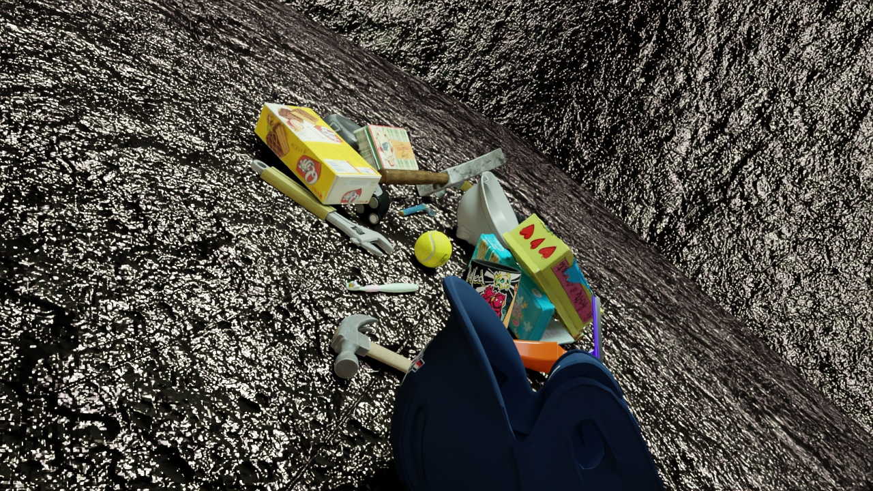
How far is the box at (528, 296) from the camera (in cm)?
114.9
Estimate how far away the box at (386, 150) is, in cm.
142.8
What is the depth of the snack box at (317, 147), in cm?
110.8
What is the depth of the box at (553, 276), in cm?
112.8
